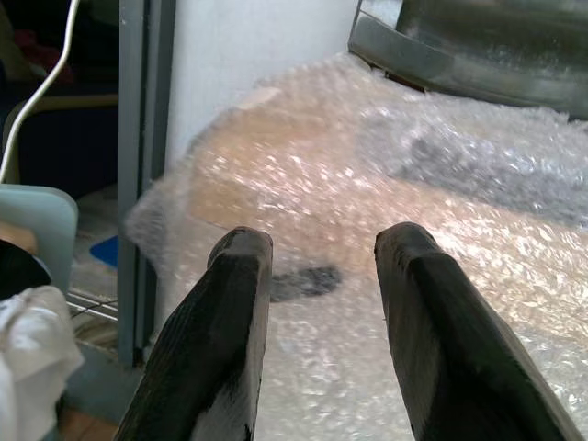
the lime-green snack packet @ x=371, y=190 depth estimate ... Lime-green snack packet not visible
the surface at x=236, y=197 distance from the surface at x=520, y=292 ... 6.1 in
bubble wrap (x, y) ... x=441, y=185
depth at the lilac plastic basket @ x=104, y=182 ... Not in this picture
d(the surface at x=317, y=141, the surface at x=571, y=300) ... 5.9 in
